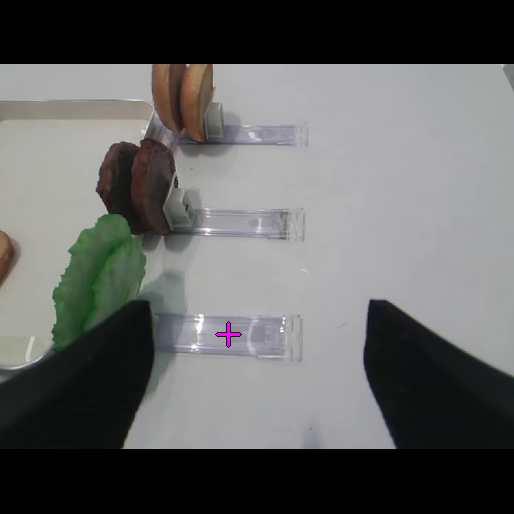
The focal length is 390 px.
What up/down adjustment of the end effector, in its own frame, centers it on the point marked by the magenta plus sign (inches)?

5.2 in down

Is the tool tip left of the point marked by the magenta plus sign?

no

